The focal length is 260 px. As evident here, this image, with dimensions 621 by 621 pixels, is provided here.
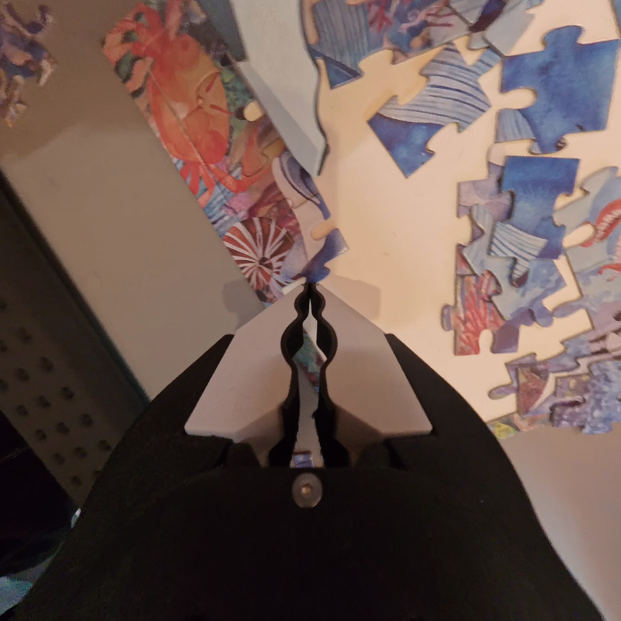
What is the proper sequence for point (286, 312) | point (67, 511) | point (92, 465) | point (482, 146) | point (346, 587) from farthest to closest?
point (67, 511) → point (92, 465) → point (482, 146) → point (286, 312) → point (346, 587)

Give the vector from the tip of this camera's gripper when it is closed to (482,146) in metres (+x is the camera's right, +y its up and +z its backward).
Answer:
(0.083, 0.065, 0.025)

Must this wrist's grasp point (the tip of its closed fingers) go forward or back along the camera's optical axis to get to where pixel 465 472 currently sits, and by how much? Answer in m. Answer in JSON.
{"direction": "back", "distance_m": 0.096}

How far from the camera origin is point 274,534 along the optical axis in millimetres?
44

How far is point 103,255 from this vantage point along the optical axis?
0.536ft

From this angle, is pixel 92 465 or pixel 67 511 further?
pixel 67 511

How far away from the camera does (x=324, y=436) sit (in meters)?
0.182

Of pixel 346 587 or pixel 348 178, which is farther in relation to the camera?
pixel 348 178

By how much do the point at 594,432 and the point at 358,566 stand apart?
0.206m

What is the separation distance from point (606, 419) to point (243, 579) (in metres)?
0.221

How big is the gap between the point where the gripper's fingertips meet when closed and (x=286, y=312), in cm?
5.0

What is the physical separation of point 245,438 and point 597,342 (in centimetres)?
19.4

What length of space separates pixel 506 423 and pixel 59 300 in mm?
290

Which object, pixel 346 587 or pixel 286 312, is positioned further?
pixel 286 312

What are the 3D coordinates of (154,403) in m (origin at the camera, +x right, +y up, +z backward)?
(-0.041, -0.025, -0.069)

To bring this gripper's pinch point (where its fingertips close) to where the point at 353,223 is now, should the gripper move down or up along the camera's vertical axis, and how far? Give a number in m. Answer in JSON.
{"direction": "up", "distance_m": 0.033}

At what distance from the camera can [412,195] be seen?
0.137 m

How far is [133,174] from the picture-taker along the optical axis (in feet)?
0.487

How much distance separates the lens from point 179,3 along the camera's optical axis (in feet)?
0.408

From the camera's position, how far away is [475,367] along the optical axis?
0.157m

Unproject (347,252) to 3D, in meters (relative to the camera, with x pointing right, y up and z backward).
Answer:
(0.021, 0.033, -0.148)

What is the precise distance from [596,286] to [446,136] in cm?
11.1

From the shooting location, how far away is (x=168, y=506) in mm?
47

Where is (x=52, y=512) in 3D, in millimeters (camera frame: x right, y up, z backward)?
(-239, -188, -242)

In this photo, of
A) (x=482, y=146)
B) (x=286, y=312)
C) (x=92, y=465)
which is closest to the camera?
(x=286, y=312)

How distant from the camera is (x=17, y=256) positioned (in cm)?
15.3

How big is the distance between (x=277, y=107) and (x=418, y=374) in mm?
103
